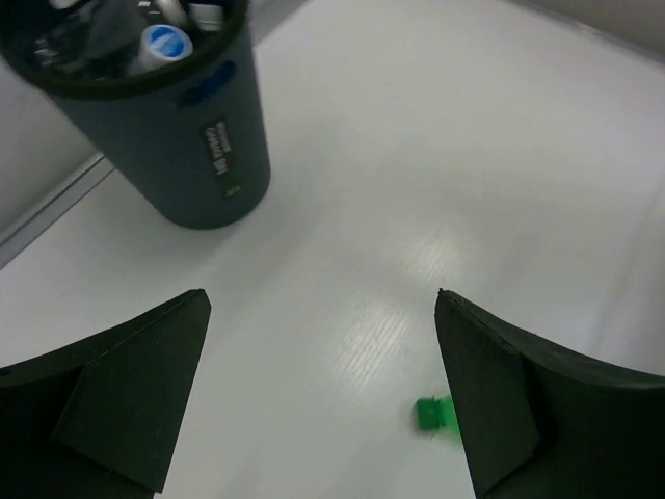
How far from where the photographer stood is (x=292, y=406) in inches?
16.30

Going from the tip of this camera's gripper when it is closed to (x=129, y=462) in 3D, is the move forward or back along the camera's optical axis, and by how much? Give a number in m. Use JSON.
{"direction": "back", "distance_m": 0.055}

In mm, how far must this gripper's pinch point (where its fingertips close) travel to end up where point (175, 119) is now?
232

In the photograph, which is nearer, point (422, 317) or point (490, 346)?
point (490, 346)

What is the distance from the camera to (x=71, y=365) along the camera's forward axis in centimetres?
8.0

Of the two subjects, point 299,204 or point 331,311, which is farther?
point 299,204

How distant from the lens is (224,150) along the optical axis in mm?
373

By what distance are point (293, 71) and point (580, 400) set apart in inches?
24.79

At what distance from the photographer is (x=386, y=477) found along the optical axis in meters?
0.39

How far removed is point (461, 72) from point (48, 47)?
513 mm

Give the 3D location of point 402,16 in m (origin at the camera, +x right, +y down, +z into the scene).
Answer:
(0.108, -0.380, 0.657)

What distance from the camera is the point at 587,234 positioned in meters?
0.49

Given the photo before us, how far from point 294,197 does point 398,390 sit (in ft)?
0.86

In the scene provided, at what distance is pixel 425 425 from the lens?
1.268 ft

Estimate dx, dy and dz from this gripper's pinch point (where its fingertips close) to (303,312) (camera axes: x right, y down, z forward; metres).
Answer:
(-0.029, 0.051, 0.305)

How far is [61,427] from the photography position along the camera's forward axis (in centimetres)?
7.1

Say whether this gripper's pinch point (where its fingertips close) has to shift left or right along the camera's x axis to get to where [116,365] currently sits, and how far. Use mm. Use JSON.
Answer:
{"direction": "left", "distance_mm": 42}

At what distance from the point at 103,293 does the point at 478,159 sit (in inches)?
19.41

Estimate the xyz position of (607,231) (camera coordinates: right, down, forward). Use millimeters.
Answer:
(331, -23, 492)

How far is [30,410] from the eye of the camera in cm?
6.4

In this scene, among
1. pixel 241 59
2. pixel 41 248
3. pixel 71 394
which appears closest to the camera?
pixel 71 394

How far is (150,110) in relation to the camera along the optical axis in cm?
29.5

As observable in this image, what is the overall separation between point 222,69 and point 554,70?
527 millimetres

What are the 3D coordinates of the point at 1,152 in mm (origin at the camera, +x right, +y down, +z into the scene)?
(-403, -117, 485)

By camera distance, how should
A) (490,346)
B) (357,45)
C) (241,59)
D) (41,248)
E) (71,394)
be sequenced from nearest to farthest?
1. (71,394)
2. (490,346)
3. (241,59)
4. (41,248)
5. (357,45)

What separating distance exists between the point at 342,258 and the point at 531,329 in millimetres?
224

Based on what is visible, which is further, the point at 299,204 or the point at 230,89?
the point at 299,204
